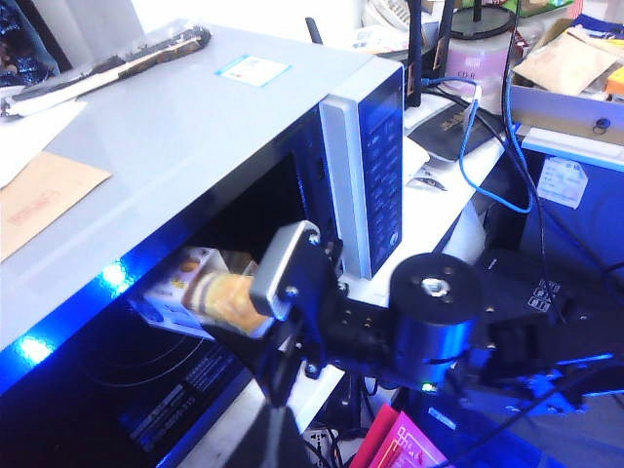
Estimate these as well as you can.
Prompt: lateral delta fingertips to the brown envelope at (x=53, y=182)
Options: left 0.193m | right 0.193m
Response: left 0.193m

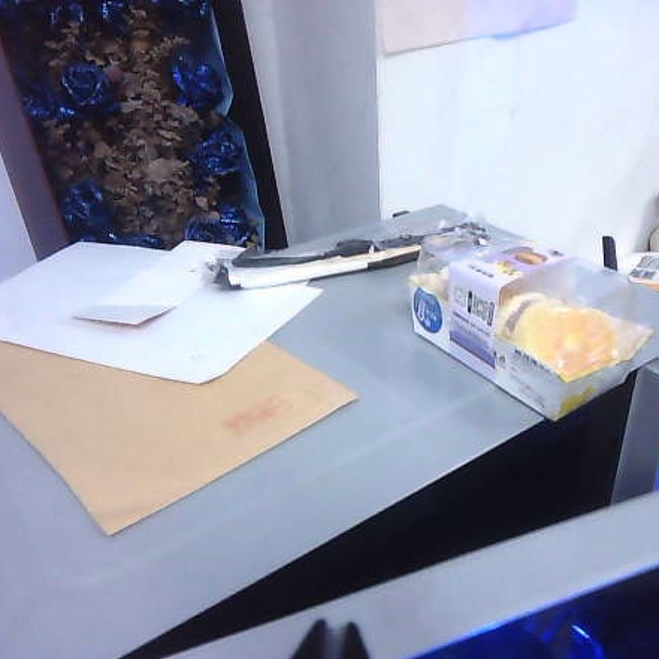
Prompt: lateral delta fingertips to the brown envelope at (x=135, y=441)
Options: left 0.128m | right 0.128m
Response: left 0.128m

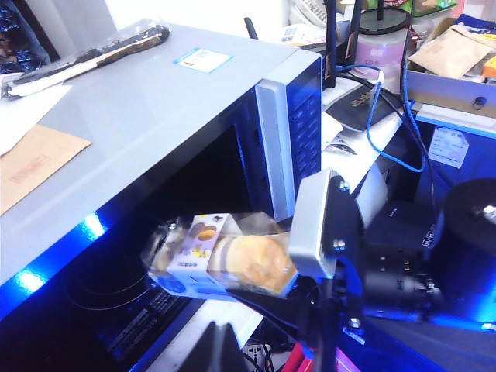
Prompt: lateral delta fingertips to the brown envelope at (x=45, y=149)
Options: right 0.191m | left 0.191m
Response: left 0.191m

